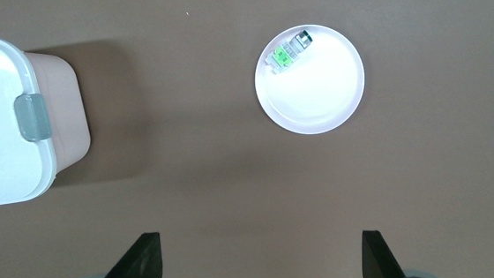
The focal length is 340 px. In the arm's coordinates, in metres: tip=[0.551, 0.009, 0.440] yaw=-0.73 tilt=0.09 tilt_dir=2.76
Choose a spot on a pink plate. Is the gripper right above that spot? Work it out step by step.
Pink plate: pixel (312, 94)
Going straight down, the gripper lands at: (296, 110)
Offset right in the image ≈ 0.028 m
Offset up in the image ≈ 0.028 m
Image right, in the arm's axes = (cos(yaw), sin(yaw)) = (cos(-0.73), sin(-0.73)) = (0.745, -0.667)
Image up, in the arm's axes = (-sin(yaw), cos(yaw)) = (0.667, 0.745)
Move = offset right × image right + offset up × image up = 0.028 × (0.745, -0.667) + 0.028 × (0.667, 0.745) = (0.040, 0.002) m
Goal = tip + move = (0.551, 0.009) + (0.040, 0.002) = (0.591, 0.011) m
Length of the move = √(0.040² + 0.002²) = 0.040 m
Lined up (within 0.02 m)? 0.040 ≥ 0.02, so no
